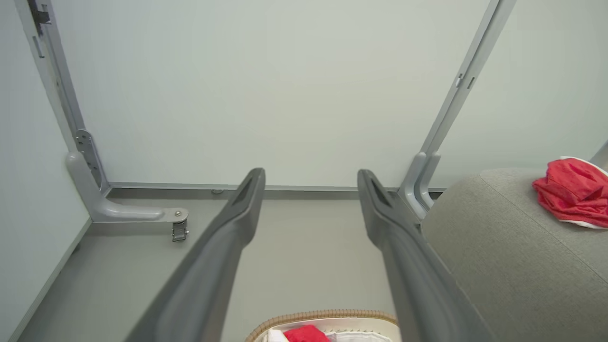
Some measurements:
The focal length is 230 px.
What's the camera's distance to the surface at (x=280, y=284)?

approximately 56.4 cm

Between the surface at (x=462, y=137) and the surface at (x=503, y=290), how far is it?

approximately 53.9 cm

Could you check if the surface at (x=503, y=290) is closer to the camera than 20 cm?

nope

